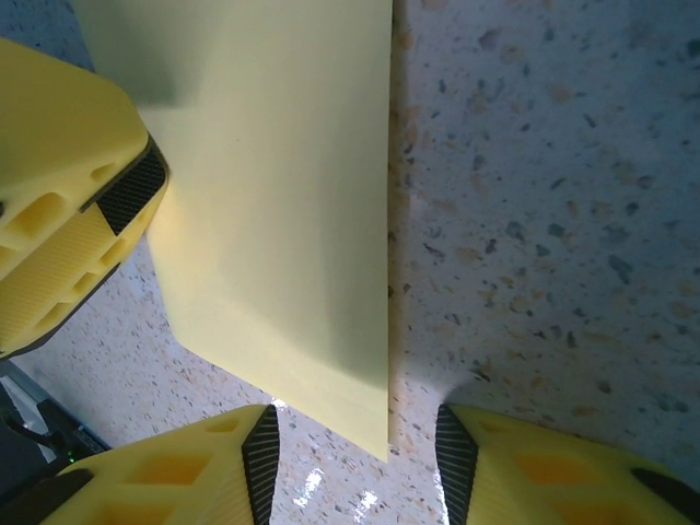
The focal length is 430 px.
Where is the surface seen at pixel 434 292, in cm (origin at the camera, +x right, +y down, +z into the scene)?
(1.6, 0.5, 8.1)

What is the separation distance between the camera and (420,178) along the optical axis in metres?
0.073

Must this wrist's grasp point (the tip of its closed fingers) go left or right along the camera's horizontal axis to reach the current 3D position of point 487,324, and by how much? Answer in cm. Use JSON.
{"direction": "right", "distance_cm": 2.3}

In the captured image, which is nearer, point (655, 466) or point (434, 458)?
point (655, 466)

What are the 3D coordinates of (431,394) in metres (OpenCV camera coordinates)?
(0.017, 0.027, 0.092)

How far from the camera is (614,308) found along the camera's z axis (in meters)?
0.062

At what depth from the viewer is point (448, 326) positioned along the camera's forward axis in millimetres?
82

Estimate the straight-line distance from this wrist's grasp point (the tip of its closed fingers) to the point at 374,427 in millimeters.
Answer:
17

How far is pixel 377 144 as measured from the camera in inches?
2.95

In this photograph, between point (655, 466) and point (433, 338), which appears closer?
point (655, 466)

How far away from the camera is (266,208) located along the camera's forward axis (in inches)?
3.93

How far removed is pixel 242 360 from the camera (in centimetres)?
13.7

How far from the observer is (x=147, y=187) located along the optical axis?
0.381 feet

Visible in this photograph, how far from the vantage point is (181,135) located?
10.8 cm

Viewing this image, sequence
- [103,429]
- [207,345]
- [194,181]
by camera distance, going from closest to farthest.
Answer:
[194,181], [207,345], [103,429]

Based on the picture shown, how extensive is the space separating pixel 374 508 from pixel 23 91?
130 mm

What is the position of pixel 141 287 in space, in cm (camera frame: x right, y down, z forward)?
(-8.0, 0.8, 16.2)

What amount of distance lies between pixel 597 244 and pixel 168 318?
0.144 m

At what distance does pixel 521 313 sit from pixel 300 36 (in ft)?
0.202

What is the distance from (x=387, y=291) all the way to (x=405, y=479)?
5.5cm

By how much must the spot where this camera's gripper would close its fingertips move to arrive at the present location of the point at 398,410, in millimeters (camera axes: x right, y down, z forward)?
(10, -1, 8)

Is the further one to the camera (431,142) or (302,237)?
(302,237)

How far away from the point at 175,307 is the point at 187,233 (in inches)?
1.49

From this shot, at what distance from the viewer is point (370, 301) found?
0.092 meters

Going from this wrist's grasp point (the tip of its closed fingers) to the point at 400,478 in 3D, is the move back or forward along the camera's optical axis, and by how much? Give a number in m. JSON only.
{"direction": "forward", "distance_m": 0.018}

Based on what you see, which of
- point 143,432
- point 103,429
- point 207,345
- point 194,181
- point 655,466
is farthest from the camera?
point 103,429

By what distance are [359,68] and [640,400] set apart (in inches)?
2.73
